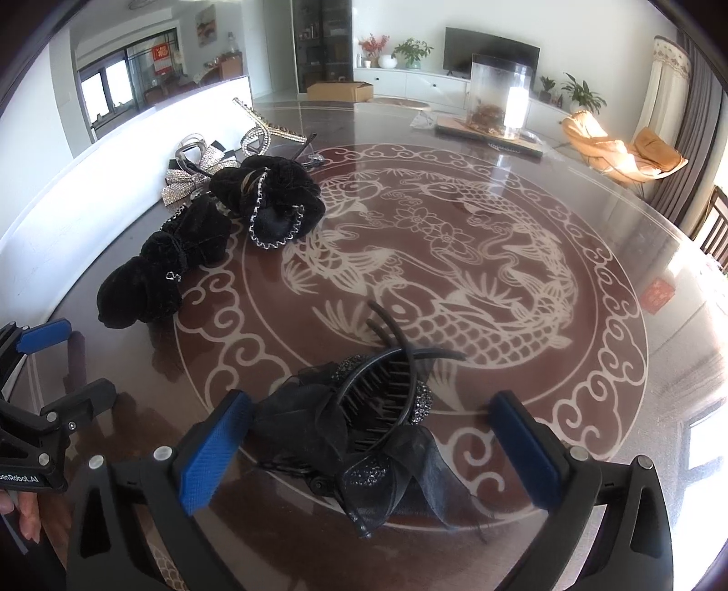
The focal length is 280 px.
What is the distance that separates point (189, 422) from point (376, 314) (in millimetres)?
109

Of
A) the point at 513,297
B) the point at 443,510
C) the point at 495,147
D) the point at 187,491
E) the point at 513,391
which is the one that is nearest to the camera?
the point at 187,491

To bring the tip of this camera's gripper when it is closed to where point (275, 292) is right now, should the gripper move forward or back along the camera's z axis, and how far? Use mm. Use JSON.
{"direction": "forward", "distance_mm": 21}

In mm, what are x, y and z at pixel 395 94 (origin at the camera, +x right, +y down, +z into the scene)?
(267, -2203, 2196)

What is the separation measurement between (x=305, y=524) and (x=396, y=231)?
17.3 cm

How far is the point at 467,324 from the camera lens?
137 millimetres

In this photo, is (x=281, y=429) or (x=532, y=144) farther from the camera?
(x=532, y=144)

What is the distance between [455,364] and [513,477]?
0.06m

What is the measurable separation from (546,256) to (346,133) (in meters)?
0.28

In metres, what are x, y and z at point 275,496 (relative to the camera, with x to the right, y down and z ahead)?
(-0.037, 0.074, 0.090)

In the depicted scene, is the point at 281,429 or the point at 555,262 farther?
the point at 555,262

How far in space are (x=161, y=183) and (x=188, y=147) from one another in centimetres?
6.3

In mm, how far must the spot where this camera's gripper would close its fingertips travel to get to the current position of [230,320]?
83

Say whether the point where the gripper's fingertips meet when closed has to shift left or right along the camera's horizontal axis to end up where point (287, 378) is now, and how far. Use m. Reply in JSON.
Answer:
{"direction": "left", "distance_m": 0.038}

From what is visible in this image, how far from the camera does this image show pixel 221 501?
0.280 feet

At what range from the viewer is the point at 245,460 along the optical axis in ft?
0.32

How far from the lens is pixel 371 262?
16.3cm

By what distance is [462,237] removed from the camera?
0.586 feet

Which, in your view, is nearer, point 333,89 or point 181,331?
point 181,331

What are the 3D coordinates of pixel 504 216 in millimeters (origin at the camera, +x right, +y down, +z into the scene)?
(109, -77, 197)

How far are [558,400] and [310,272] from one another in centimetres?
15.2

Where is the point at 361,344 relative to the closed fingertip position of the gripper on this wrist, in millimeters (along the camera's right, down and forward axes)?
(-5, -21, 2)

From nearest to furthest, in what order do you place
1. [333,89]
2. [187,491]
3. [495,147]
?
[187,491] → [495,147] → [333,89]

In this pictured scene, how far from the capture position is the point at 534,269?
6.40 inches

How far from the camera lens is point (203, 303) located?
147mm

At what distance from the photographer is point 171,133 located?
20.0cm

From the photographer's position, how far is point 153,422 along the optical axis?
0.10m
